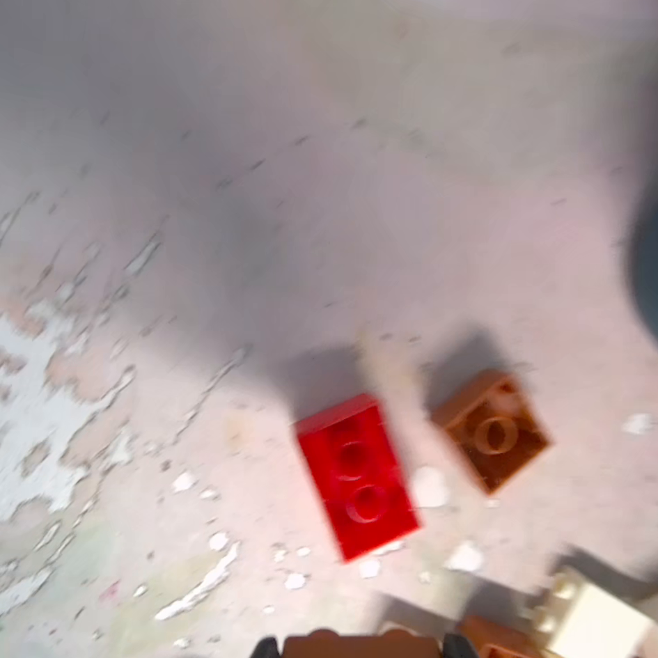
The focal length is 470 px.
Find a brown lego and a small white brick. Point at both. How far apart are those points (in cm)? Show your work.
Brown lego: at (486, 418), depth ≈ 17.0 cm
Small white brick: at (588, 627), depth ≈ 20.1 cm
Difference across the image ≈ 10.0 cm
Depth difference = 20.1 − 17.0 = 3.1 cm
Straight-line distance = √(difference across the image² + depth difference²) = √(10.0² + 3.1²) = 10.5 cm
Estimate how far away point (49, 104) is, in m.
0.149
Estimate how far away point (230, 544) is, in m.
0.181
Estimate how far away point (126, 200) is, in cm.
15.7
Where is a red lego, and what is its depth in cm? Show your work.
Position in the image: (342, 436)
Opposite edges: (332, 407), (385, 544)
Size in the image = √((385 − 332)² + (544 − 407)²) = 147 px
Physical size ≈ 5.0 cm
Distance = focal length × physical size ÷ size in the image = 470 × 5.0 ÷ 147 = 16.0 cm
